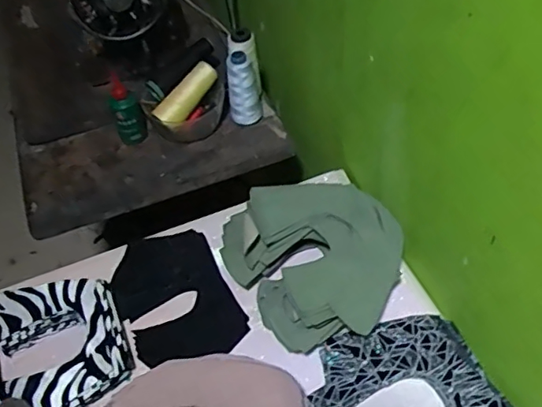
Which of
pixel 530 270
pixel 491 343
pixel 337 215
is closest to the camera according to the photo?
pixel 530 270

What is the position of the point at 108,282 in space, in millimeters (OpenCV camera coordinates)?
(-191, 93, 642)

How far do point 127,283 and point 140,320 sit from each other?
0.05 metres

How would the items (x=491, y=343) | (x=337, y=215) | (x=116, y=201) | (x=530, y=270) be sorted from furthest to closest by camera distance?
(x=116, y=201) > (x=337, y=215) > (x=491, y=343) > (x=530, y=270)

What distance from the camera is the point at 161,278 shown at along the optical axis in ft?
2.16

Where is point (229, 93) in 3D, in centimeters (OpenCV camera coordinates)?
(-6.0, -16.0, 79.7)

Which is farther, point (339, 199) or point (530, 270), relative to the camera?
point (339, 199)

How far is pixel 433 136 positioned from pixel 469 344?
8.57 inches

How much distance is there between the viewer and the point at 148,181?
2.535 feet

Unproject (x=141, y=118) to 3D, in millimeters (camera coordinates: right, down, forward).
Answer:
(-196, -128, 825)

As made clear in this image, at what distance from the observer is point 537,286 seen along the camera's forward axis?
424mm

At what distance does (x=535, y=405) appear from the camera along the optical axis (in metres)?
0.49

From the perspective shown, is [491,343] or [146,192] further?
[146,192]

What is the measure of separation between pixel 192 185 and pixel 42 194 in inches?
8.23

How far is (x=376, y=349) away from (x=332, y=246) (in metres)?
0.12

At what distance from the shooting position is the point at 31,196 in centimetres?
76.7

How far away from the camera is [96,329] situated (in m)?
0.59

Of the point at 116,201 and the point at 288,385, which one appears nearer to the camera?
the point at 288,385

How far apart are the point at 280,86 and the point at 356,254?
0.43m

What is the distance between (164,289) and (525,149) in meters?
0.43

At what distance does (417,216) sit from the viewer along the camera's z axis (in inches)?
22.91

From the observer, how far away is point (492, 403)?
52.0 cm

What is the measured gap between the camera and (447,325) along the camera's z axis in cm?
58.0
